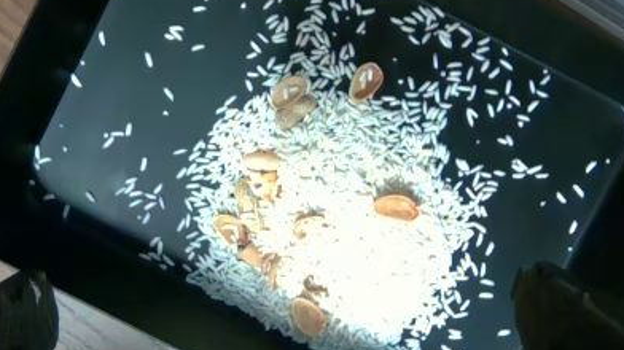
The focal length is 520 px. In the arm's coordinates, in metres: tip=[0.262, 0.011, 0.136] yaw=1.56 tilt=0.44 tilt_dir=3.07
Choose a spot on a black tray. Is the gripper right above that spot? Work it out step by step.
Black tray: pixel (10, 221)
Going straight down, the gripper lands at: (268, 178)
Offset right in the image ≈ -0.113 m
Offset up in the image ≈ -0.018 m
Image right, in the arm's axes = (cos(yaw), sin(yaw)) = (cos(1.56), sin(1.56)) = (0.011, 1.000)
Image up, in the arm's axes = (-sin(yaw), cos(yaw)) = (-1.000, 0.011)
Move = offset right × image right + offset up × image up = -0.113 × (0.011, 1.000) + (-0.018) × (-1.000, 0.011) = (0.017, -0.113) m
New position = tip + move = (0.262, 0.011) + (0.017, -0.113) = (0.279, -0.102) m
Distance to move = √(0.017² + (-0.113)²) = 0.114 m
Lined up (within 0.02 m)? 0.114 ≥ 0.02, so no
